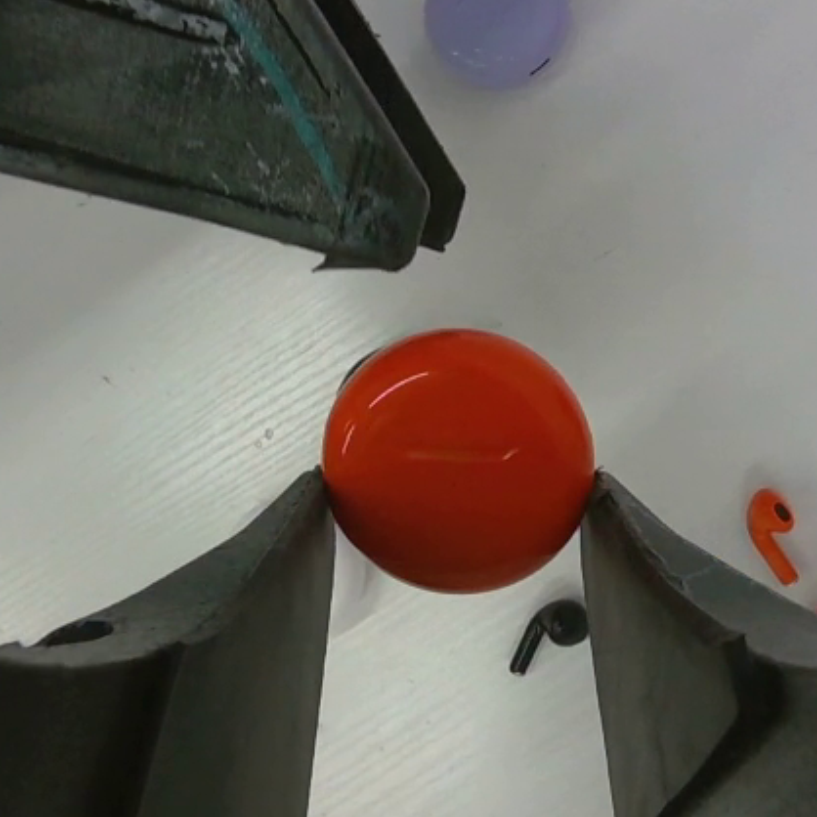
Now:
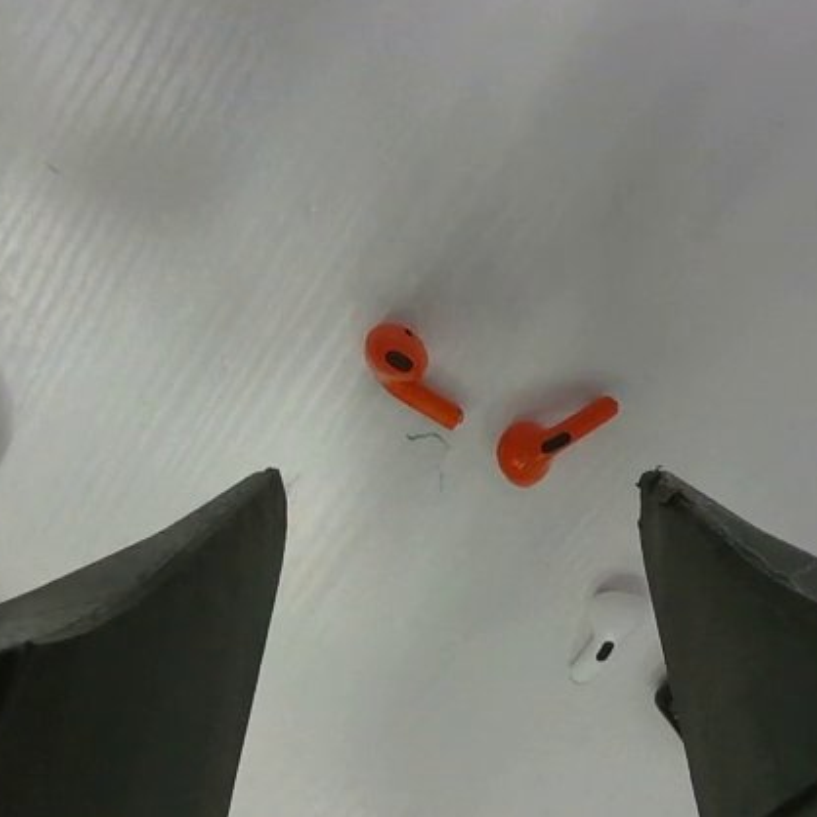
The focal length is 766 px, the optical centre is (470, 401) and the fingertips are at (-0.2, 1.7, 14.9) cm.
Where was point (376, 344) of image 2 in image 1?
[762, 499]
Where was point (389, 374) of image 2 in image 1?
[768, 519]
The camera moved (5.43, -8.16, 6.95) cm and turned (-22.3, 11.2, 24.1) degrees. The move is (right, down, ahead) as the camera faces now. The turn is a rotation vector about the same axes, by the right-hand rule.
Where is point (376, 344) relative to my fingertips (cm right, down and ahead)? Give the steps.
In image 1: (762, 499)
Lens distortion: small
Corrected for the turn = (762, 499) rotated by (22.3, -11.2, -24.1) degrees = (565, 107)
Parallax in y = 107 − 344 = -237 px
Pixels from centre = 107 − 401 = -294 px
Depth = (focal length × move down − pixels from centre × move ahead) ÷ parallax = (766 × (-8.16) − (-294) × 6.95) ÷ (-237) = (-6250.56 − (-2043.3)) ÷ (-237) = -4207.26 ÷ (-237) = 17.8 cm
Right of the camera = (x − centre x) × depth ÷ focal length = (376 − 470) × 17.8 ÷ 766 = -2.2 cm
Down from the camera = (y − centre y) × depth ÷ focal length = (344 − 401) × 17.8 ÷ 766 = -1.3 cm
Offset = (right, down, depth) − fingertips = (-2.2, -1.3, 17.8) − (-0.2, 1.7, 14.9) = (-2.0, -3.0, 2.9) cm
Between the fingers? no
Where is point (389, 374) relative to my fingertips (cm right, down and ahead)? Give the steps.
In image 1: (768, 519)
Lens distortion: small
Corrected for the turn = (768, 519) rotated by (22.3, -11.2, -24.1) degrees = (576, 125)
Parallax in y = 125 − 374 = -249 px
Pixels from centre = 125 − 401 = -276 px
Depth = (focal length × move down − pixels from centre × move ahead) ÷ parallax = (766 × (-8.16) − (-276) × 6.95) ÷ (-249) = (-6250.56 − (-1918.2)) ÷ (-249) = -4332.36 ÷ (-249) = 17.4 cm
Right of the camera = (x − centre x) × depth ÷ focal length = (389 − 470) × 17.4 ÷ 766 = -1.8 cm
Down from the camera = (y − centre y) × depth ÷ focal length = (374 − 401) × 17.4 ÷ 766 = -0.6 cm
Offset = (right, down, depth) − fingertips = (-1.8, -0.6, 17.4) − (-0.2, 1.7, 14.9) = (-1.6, -2.3, 2.5) cm
Between the fingers? no
